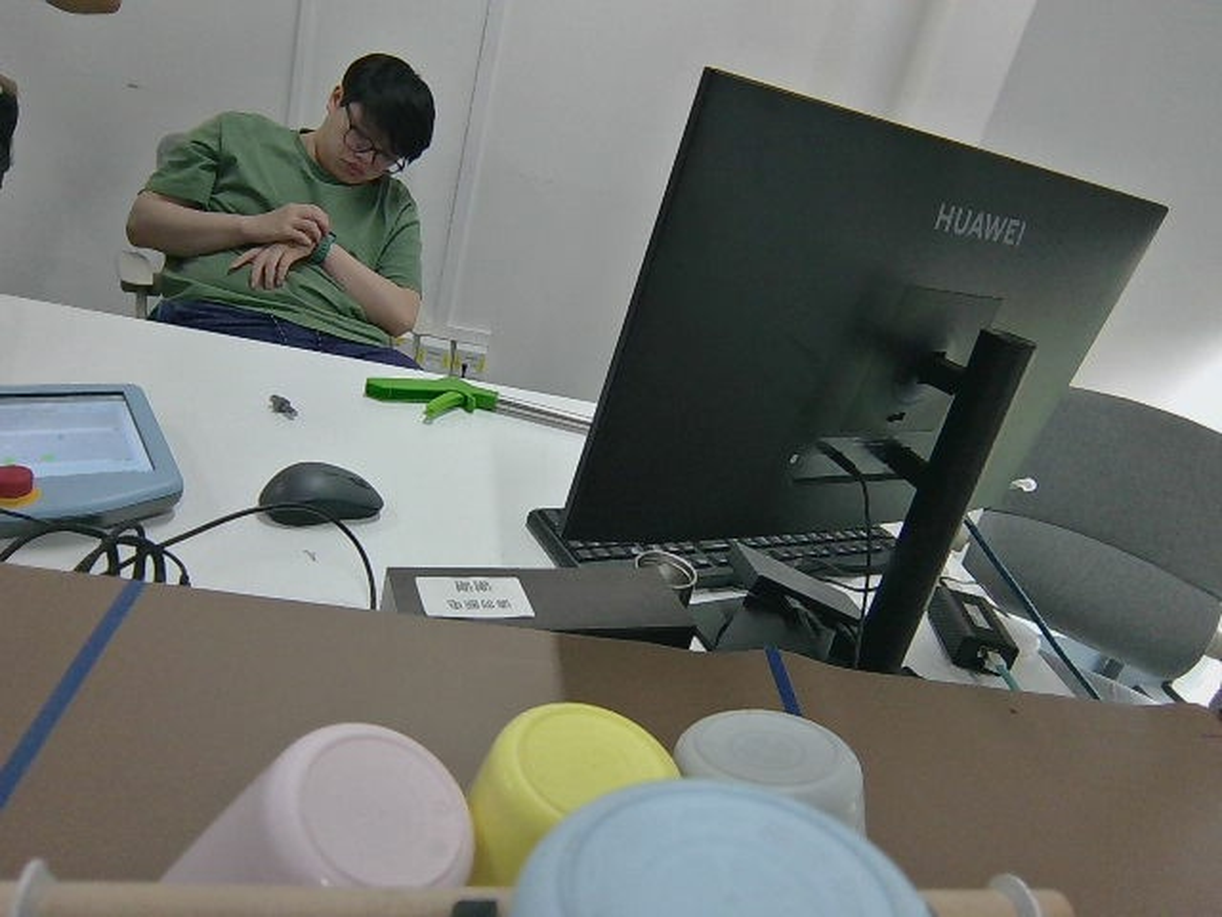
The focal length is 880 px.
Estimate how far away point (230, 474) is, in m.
0.843
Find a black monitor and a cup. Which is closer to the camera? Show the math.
Black monitor: pixel (833, 247), depth: about 57.9 cm
Cup: pixel (558, 755), depth: about 24.4 cm
Depths: 24.4 < 57.9
Answer: cup
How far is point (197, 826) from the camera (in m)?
0.380
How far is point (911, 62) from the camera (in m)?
1.965
